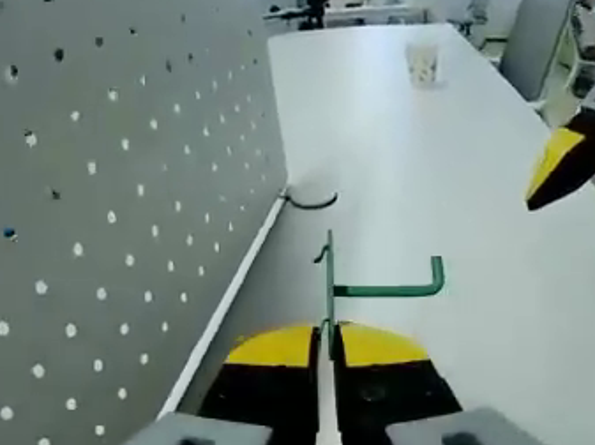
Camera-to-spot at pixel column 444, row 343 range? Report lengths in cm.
22.6 cm.

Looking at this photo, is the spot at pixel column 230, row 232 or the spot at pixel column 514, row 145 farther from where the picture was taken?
The spot at pixel column 514, row 145.

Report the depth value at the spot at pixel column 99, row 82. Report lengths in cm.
14.4 cm.

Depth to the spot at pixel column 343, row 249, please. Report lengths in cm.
32.3 cm.

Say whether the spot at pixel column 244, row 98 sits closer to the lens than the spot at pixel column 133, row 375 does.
No.

